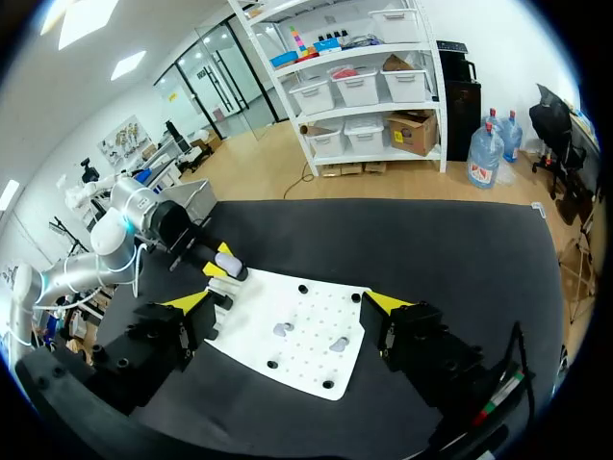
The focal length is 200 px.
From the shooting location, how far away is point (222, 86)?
292.1 cm

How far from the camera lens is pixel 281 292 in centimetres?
30.7

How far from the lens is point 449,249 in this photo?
0.256m

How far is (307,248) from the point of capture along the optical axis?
0.355 meters

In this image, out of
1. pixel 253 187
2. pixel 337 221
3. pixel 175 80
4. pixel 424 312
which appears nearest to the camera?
pixel 424 312

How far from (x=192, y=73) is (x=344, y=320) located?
465.7 centimetres

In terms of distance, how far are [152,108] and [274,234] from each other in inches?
196.38

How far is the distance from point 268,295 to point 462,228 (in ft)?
1.115

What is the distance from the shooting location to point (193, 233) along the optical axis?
0.342 meters

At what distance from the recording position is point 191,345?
0.228 ft

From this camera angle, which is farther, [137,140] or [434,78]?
[137,140]

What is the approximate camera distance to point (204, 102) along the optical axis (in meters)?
3.249

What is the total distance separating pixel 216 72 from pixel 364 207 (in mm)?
4137

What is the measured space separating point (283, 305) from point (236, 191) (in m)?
2.095

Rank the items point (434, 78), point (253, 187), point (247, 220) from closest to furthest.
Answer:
point (247, 220) < point (434, 78) < point (253, 187)

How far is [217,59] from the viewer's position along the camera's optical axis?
2.153 m

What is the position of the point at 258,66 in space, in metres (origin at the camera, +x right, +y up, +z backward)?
(-0.765, 2.748, -2.542)

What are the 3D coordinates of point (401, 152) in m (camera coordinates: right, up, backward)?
(0.754, 0.597, -1.390)

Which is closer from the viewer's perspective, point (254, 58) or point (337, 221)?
point (337, 221)

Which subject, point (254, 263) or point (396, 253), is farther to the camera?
point (254, 263)

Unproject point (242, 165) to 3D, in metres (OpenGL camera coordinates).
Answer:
(-0.858, 0.884, -2.580)

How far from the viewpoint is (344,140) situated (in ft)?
5.140

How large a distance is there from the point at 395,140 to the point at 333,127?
0.516 m
